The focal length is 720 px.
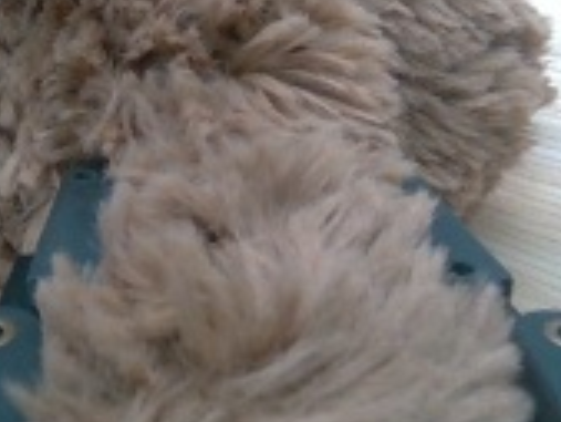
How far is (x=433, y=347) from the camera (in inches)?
2.95

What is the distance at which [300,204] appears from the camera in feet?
0.283

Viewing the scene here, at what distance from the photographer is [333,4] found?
0.109 metres

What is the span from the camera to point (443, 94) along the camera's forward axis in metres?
0.157

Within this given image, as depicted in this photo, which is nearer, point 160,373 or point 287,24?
point 160,373

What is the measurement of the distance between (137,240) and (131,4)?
0.042 metres

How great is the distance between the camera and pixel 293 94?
9.9cm

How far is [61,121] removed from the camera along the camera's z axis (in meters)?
0.105

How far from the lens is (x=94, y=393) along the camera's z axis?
2.62 inches

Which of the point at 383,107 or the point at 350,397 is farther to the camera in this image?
the point at 383,107

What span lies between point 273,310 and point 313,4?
2.08 inches

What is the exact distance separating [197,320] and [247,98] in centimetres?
3.7

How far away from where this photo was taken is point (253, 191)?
0.086m

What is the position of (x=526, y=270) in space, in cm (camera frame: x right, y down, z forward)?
(5.6, 1.4, 17.7)

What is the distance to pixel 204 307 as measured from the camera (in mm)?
73

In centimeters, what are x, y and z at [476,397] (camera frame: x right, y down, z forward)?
(1.8, 1.7, 7.2)

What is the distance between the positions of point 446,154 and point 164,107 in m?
0.087

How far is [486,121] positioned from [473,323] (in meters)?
0.097

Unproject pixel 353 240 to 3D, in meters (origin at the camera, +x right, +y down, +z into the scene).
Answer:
(0.008, 0.003, 0.082)

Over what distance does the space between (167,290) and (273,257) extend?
12 mm
